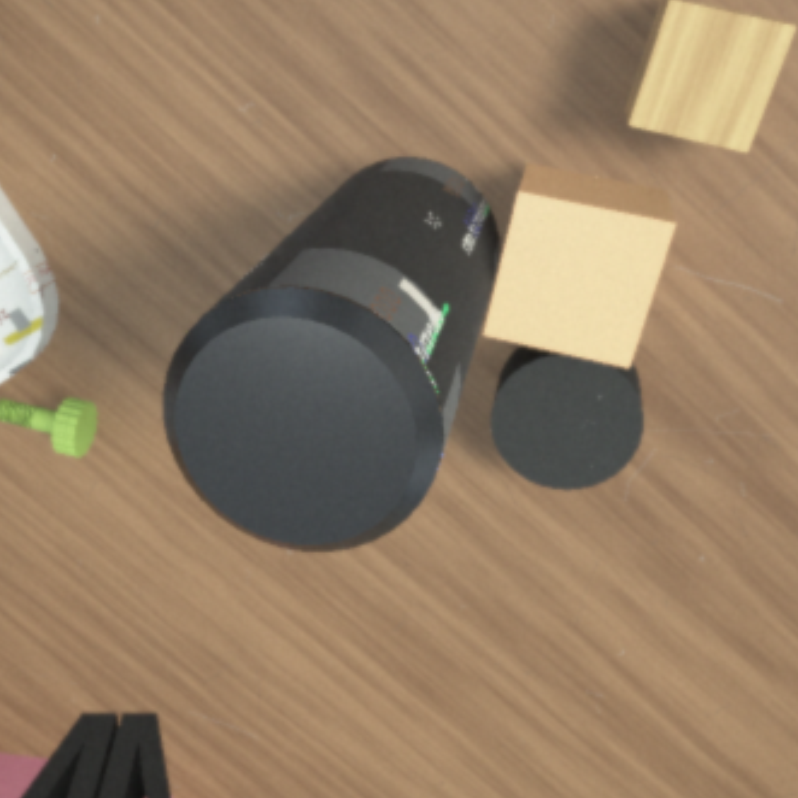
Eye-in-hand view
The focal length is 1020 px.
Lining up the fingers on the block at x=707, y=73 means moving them 11.2 centimeters to the right and 4.5 centimeters up.
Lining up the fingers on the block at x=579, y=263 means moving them 8.7 centimeters to the right and 0.2 centimeters up.
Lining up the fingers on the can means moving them 2.6 centimeters to the right and 1.4 centimeters up.
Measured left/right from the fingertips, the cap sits 9.2 centimeters to the right.
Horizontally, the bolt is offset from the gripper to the left.
